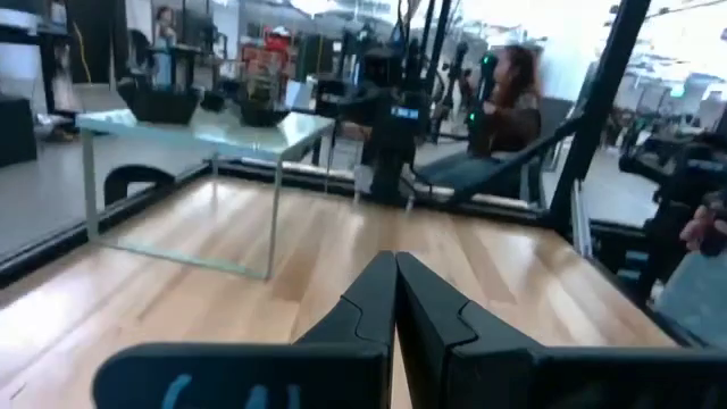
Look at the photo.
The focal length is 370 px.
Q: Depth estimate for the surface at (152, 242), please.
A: around 0.466 meters
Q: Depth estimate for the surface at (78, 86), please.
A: around 3.659 meters
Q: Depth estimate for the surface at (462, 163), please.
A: around 2.001 meters
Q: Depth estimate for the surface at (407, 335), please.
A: around 0.086 meters
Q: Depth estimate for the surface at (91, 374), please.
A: around 0.276 meters
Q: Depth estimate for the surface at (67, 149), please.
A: around 3.378 meters
